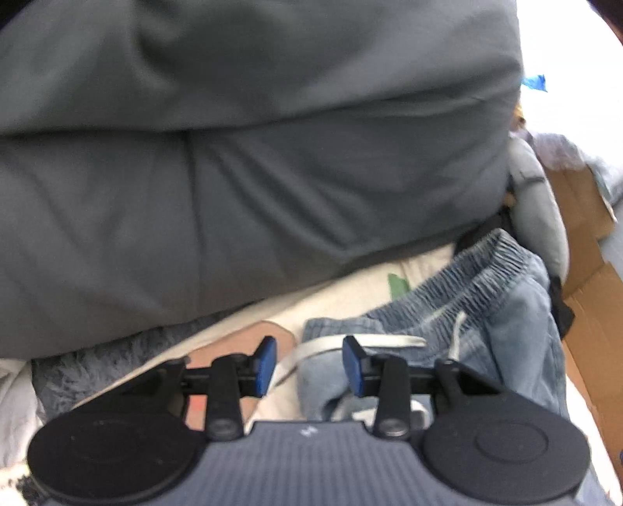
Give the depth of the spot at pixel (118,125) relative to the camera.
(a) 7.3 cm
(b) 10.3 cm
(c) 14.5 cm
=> (b)
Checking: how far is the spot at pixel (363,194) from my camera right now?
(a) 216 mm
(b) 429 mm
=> (a)
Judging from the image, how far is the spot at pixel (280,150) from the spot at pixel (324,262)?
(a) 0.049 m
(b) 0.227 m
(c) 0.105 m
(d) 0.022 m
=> (c)
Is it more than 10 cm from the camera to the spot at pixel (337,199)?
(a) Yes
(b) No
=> (a)
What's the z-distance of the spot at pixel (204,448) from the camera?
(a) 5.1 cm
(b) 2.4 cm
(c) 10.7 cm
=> (a)
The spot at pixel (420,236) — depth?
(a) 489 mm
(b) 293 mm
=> (b)
